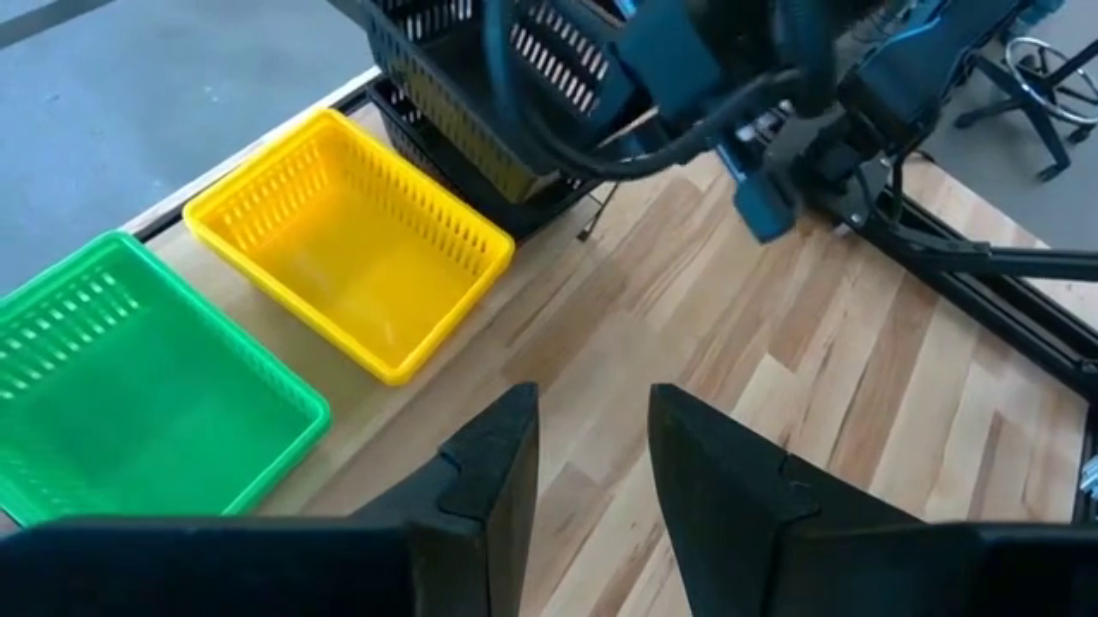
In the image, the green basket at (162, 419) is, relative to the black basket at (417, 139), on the left.
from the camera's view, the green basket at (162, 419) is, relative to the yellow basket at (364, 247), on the left.
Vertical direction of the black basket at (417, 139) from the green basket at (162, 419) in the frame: up
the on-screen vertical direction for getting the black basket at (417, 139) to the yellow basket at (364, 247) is down
